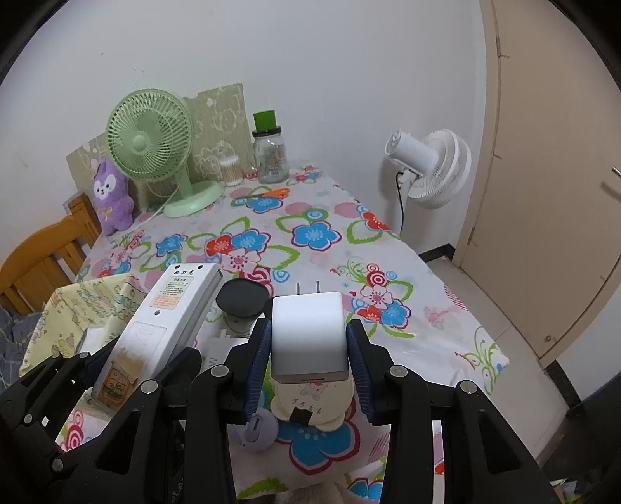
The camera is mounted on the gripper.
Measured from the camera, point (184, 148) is 40 centimeters away.
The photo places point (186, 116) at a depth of 35 centimeters.
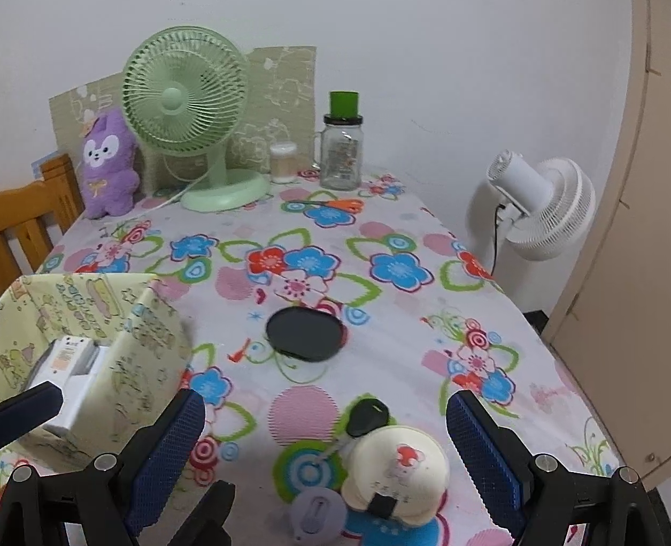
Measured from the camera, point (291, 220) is 51 centimeters away.
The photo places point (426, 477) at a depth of 19 centimeters.
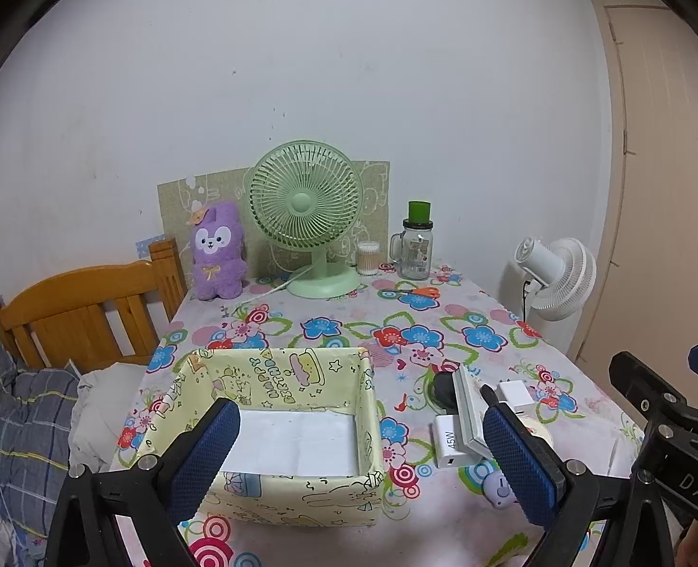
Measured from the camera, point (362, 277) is 72 centimeters away.
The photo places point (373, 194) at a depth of 74 centimeters.
